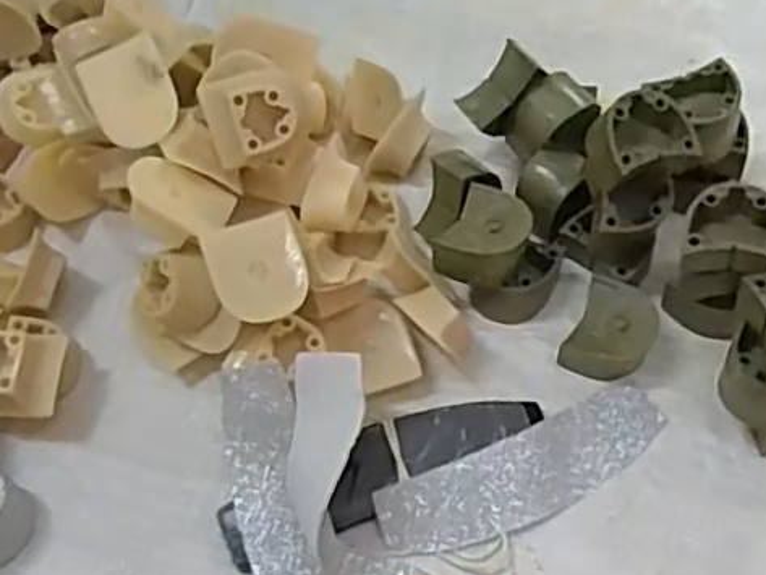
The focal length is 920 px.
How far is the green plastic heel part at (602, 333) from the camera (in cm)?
46.6
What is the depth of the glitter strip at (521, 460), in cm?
43.9
